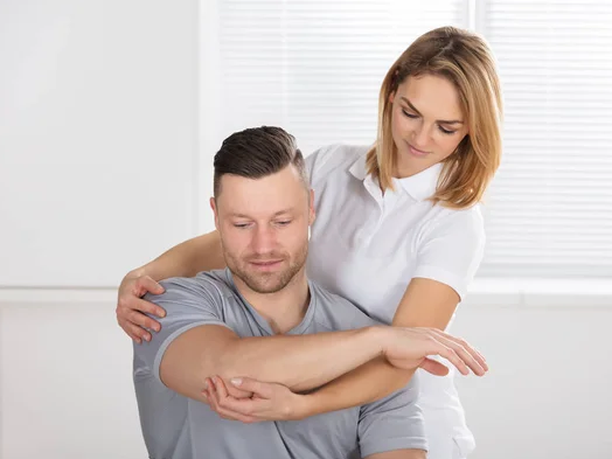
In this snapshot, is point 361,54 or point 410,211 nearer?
point 410,211

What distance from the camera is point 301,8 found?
11.3ft

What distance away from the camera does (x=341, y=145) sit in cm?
204

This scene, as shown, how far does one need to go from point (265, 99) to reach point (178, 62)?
45cm

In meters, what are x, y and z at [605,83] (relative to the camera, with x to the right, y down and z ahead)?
(1.15, -0.56, 3.52)

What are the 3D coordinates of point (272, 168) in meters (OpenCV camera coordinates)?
(-0.06, -0.10, 1.56)

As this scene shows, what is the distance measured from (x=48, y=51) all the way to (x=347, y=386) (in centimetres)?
216

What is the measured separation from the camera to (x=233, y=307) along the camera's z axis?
1622mm

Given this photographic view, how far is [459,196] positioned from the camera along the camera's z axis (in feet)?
6.01

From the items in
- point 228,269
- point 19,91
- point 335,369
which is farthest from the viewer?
point 19,91

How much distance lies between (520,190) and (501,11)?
0.69 m

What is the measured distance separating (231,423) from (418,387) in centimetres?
36

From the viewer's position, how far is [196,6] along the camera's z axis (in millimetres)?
3149

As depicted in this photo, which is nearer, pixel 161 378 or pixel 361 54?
pixel 161 378

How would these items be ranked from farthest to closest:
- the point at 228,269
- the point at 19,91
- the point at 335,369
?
the point at 19,91, the point at 228,269, the point at 335,369

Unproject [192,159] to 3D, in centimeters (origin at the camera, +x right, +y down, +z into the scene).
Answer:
(-39, -24, 318)

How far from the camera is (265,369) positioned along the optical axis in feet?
4.54

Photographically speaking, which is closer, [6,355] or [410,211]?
[410,211]

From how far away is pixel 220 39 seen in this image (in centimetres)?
349

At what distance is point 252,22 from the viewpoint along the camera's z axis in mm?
3474

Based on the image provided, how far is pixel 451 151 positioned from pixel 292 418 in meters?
0.69

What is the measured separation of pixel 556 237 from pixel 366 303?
6.29 feet

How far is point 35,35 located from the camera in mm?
3190
